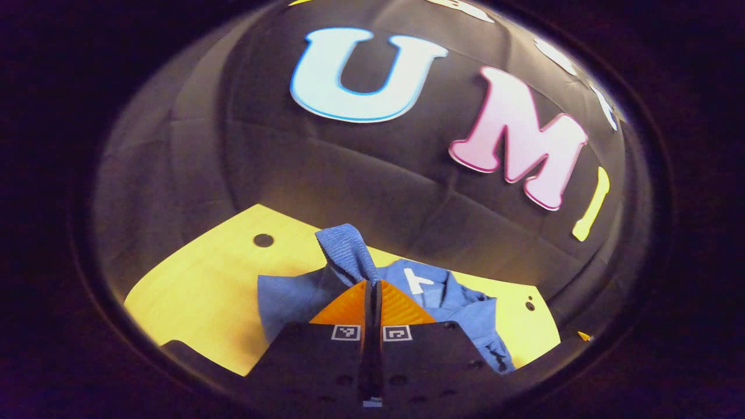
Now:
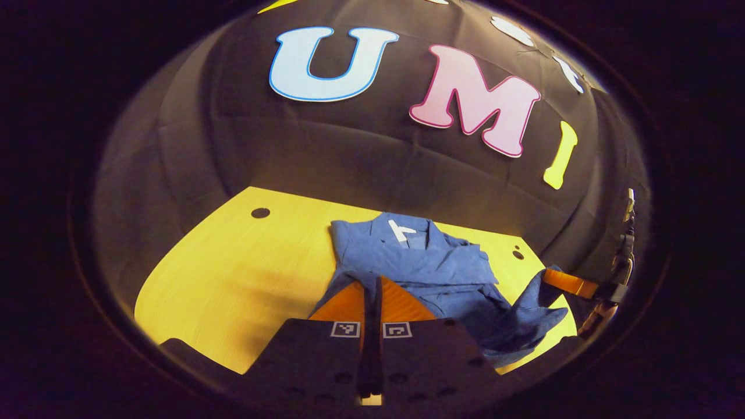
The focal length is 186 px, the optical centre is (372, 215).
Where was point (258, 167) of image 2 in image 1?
[269, 185]
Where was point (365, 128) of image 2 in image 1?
[396, 162]
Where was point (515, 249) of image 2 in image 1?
[529, 300]
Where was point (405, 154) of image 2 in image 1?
[437, 197]
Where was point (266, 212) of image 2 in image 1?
[270, 240]
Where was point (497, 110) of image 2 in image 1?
[545, 156]
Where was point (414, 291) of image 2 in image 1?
hidden
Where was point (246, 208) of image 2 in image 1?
[252, 228]
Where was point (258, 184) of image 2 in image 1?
[267, 204]
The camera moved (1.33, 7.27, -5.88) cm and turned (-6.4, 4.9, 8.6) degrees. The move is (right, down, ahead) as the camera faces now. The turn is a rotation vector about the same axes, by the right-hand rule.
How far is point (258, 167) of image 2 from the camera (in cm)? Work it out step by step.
In image 1: (269, 185)
Lens distortion: too large to triangulate
Estimated depth ≈ 49.1 cm
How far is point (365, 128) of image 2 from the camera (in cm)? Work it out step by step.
In image 1: (396, 162)
Lens distortion: too large to triangulate
Estimated depth ≈ 41.5 cm
